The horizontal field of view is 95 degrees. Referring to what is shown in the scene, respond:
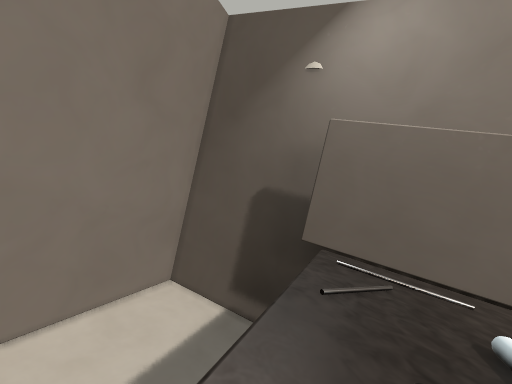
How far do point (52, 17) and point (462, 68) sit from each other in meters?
2.00

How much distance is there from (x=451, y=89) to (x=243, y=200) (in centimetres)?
141.9

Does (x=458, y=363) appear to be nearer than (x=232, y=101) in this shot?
Yes

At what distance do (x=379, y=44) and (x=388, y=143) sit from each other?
71.2 centimetres

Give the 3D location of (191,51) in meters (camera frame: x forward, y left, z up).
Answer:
(1.671, 0.463, 1.008)

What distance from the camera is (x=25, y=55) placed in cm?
93.3

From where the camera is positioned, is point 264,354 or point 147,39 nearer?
point 264,354

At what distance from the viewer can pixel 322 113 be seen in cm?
156.8

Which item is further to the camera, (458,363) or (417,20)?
(417,20)

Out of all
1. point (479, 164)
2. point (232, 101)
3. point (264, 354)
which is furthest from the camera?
point (232, 101)

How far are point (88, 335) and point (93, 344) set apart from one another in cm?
7.9

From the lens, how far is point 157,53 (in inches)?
56.69

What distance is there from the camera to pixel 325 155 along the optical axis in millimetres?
1338

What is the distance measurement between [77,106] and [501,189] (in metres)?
1.99

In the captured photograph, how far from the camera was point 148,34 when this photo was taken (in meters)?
1.36

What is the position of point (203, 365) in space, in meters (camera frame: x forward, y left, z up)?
(1.216, 0.274, -0.905)

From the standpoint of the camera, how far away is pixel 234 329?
156.3 cm

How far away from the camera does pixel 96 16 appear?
111.6cm

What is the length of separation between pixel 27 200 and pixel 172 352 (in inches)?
40.39

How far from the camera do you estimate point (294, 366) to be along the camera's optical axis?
368 mm

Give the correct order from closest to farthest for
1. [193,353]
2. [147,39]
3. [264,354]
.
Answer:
[264,354] → [193,353] → [147,39]

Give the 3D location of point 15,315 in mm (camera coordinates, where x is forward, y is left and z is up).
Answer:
(1095, 1130, -580)

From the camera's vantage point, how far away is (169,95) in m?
1.59
